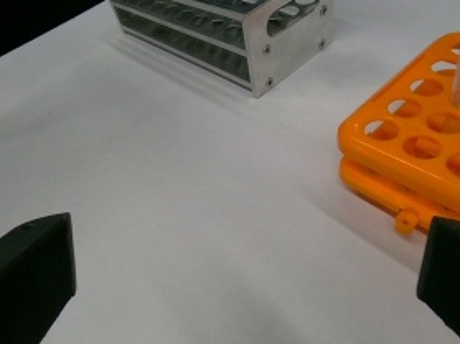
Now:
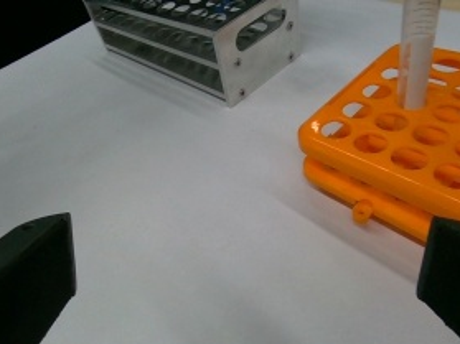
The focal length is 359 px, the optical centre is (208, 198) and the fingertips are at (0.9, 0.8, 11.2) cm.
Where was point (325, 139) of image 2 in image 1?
[370, 140]
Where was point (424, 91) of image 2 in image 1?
out of view
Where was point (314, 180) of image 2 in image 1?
[350, 182]
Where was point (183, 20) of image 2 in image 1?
[210, 2]
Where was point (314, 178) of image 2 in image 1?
[350, 180]
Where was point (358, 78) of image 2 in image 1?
[405, 71]
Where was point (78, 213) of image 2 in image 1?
[89, 208]
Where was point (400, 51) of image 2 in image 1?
out of view
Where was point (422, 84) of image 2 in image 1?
out of view
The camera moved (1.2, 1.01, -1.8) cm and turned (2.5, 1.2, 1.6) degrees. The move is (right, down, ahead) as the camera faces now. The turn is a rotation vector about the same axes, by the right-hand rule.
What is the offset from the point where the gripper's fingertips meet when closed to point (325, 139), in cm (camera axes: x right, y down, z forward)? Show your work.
Same point in image 1: (370, 140)
Lens distortion: small
With the camera's turn undone = (370, 140) rotated by (-2.5, -1.2, -1.6) degrees = (359, 152)
Shift in x = 359 − 325 = 34 px
Pixels from centre = 359 − 208 = 151 px
Depth = (focal length × move right − pixels from centre × move ahead) / shift = (359 × 1.2 − 151 × (-1.8)) / 34 = (430.8 − (-271.8)) / 34 = 702.6 / 34 = 20.7 cm
Right of the camera = (x − centre x) × depth / focal length = (325 − 208) × 20.7 / 359 = 6.7 cm
Down from the camera = (y − centre y) × depth / focal length = (139 − 198) × 20.7 / 359 = -3.4 cm
From the fingertips = (right, down, depth) − fingertips = (6.7, -3.4, 20.7) − (0.9, 0.8, 11.2) = (5.8, -4.2, 9.5) cm
Is that point where the fingertips would close? no
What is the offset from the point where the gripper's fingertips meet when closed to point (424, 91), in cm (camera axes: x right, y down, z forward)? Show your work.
Same point in image 1: out of view, so can't triangulate
Depth ≈ 20.6 cm
Right of the camera = (x − centre x) × depth / focal length = (424 − 208) × 20.6 / 359 = 12.4 cm
Down from the camera = (y − centre y) × depth / focal length = (91 − 198) × 20.6 / 359 = -6.1 cm
From the fingertips = (right, down, depth) − fingertips = (12.4, -6.1, 20.6) − (0.9, 0.8, 11.2) = (11.5, -6.9, 9.4) cm
Is that point where the fingertips would close? no
